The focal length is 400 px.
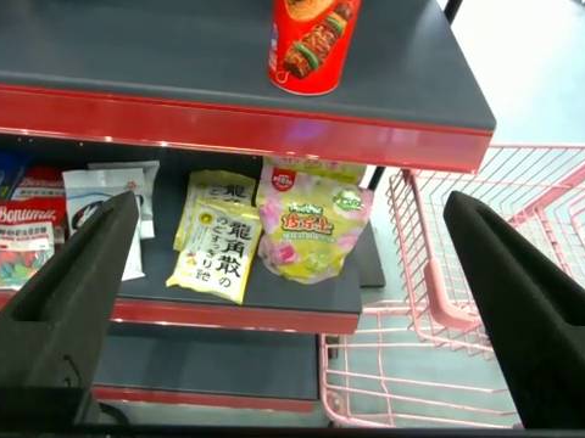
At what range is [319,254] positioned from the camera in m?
0.653

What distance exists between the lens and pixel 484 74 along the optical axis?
91.44 inches

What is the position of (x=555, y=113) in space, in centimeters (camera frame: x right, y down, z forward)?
(136.4, -55.3, 221.0)

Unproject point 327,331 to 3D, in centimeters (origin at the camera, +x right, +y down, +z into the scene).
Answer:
(5.7, 19.6, 69.8)

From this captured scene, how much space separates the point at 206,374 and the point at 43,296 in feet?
3.200

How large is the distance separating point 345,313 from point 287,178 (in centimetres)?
25.6

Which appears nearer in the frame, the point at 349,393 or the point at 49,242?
the point at 49,242

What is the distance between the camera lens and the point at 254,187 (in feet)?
2.622

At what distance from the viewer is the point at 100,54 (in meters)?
0.339

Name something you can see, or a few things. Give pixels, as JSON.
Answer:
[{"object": "pink wire cart", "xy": [451, 312]}]

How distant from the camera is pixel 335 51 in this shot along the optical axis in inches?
12.31

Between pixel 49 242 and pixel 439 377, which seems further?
pixel 439 377

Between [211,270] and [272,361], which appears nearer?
[211,270]

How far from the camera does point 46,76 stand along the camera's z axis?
0.310 meters

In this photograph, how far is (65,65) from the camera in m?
0.323

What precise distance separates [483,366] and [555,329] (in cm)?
132.6

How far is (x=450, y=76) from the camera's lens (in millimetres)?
392

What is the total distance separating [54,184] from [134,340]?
46.4cm
